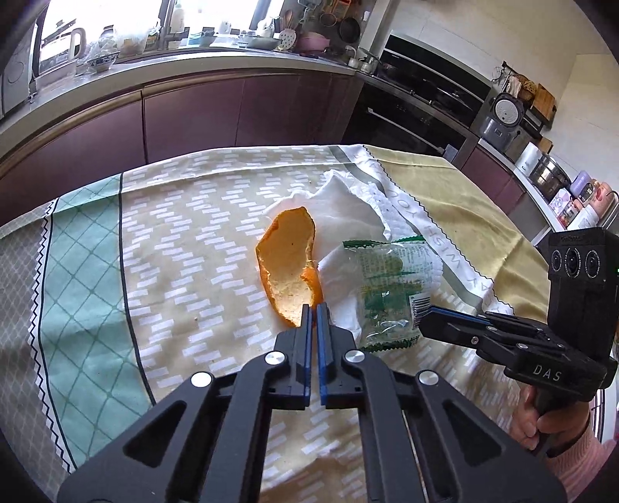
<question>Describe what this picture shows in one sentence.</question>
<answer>A black gripper reaches toward a piece of orange peel lying on a covered table beside a crumpled white tissue and a green and clear wrapper, with a kitchen in the background and another black device held by a hand on the right.</answer>
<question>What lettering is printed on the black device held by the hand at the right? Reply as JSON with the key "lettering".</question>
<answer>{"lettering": "DAS"}</answer>
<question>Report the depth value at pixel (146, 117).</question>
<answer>363 mm.</answer>
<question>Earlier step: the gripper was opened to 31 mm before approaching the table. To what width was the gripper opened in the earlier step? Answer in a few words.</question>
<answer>31 mm</answer>
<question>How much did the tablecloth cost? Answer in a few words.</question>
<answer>Can't tell from the photo.</answer>
